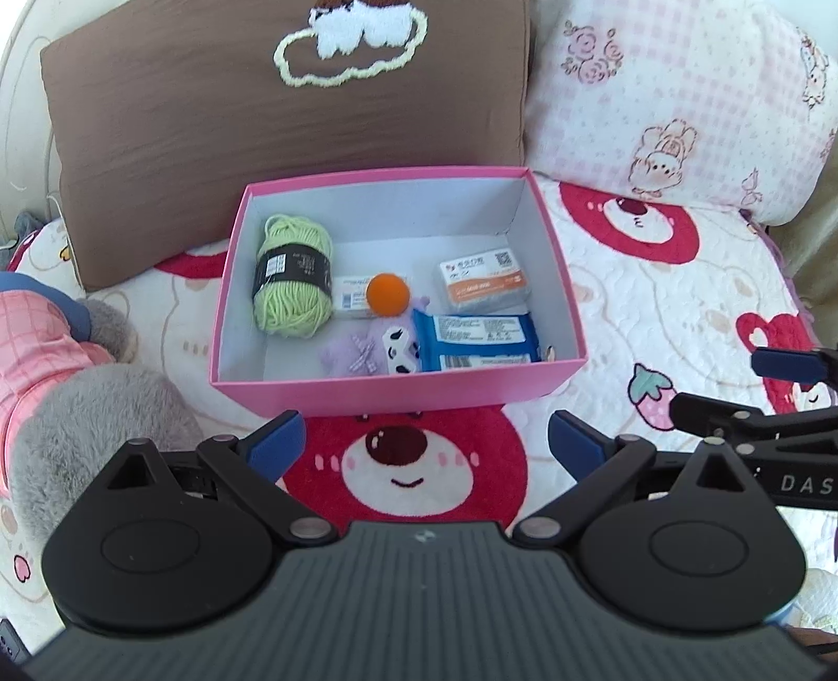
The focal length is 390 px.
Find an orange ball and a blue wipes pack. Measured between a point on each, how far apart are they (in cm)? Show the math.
Orange ball: pixel (387, 295), depth: about 35.1 cm
Blue wipes pack: pixel (474, 341), depth: about 36.1 cm
Difference in the image plane: about 8.9 cm
Depth difference = 36.1 - 35.1 = 1.0 cm
Distance = sqrt(difference in the image plane^2 + depth difference^2) = sqrt(8.9^2 + 1.0^2) = 9.0 cm
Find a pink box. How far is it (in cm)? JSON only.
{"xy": [397, 391], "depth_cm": 29.3}
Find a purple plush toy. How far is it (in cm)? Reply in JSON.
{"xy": [356, 357], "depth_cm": 33.7}
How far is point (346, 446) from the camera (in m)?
0.34
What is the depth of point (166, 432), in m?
0.23
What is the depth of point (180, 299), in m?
0.41
